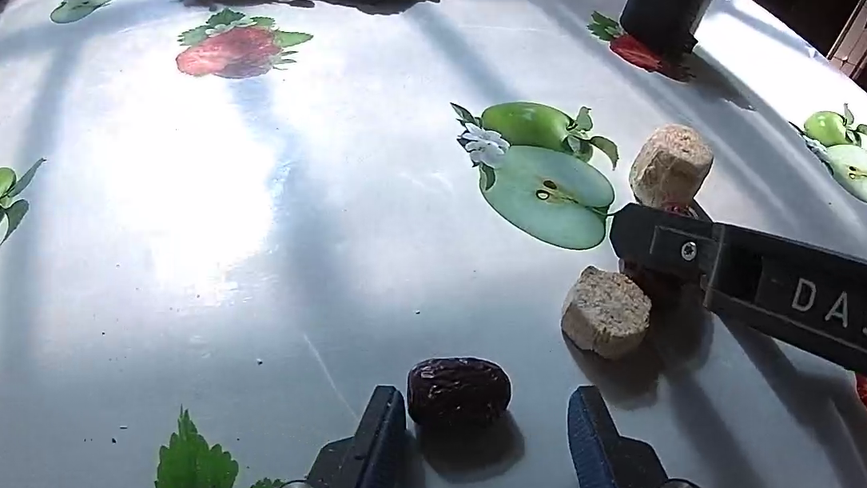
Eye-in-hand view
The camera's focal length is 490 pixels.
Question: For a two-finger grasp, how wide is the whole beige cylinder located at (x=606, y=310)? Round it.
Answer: About 3 centimeters

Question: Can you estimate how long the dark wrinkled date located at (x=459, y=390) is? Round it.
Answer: About 3 centimeters

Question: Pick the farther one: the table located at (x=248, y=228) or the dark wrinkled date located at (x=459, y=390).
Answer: The table

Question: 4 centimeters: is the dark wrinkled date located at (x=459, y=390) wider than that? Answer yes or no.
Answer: No

